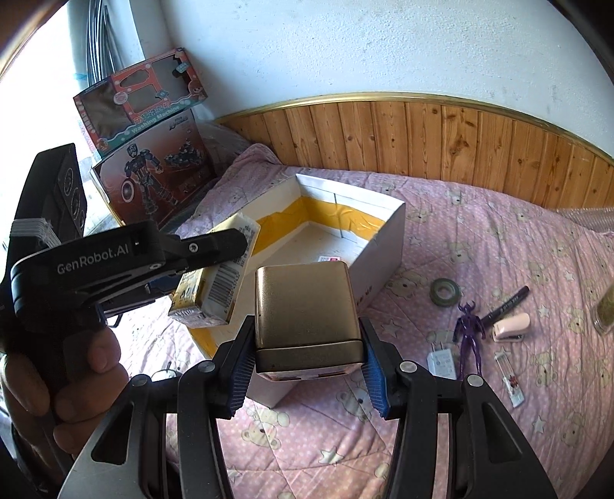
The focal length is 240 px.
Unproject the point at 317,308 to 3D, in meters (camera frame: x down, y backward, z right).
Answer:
(0.021, -0.101, 0.005)

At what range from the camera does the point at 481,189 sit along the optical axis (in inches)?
17.92

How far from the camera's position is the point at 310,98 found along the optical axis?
21.68 inches

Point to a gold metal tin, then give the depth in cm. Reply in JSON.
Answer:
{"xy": [304, 311], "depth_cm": 10.0}

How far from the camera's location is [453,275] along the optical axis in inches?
13.00

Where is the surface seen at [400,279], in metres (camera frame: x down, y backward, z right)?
(0.030, -0.353, 0.149)

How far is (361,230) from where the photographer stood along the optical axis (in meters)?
0.39

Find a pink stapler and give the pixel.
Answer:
[512,326]

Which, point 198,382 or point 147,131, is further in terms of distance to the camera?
point 147,131

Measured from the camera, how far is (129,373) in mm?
319

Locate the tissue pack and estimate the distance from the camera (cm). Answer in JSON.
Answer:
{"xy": [214, 284], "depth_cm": 12.9}

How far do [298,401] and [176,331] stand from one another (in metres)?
0.26

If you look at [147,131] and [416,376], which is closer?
[416,376]

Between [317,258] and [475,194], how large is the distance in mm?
416

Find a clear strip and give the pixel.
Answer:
(510,378)

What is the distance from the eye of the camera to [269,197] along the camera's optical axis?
40.3 centimetres

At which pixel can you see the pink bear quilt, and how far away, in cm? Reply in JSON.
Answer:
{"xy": [480, 238], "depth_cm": 36.7}

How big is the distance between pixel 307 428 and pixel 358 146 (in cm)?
64.7

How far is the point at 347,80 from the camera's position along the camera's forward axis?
46.7 cm

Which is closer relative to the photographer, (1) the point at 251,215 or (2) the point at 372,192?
(2) the point at 372,192

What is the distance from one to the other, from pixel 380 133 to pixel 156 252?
0.61 meters

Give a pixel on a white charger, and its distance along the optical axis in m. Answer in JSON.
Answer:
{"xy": [441, 361], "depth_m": 0.230}

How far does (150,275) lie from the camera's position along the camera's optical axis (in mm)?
91
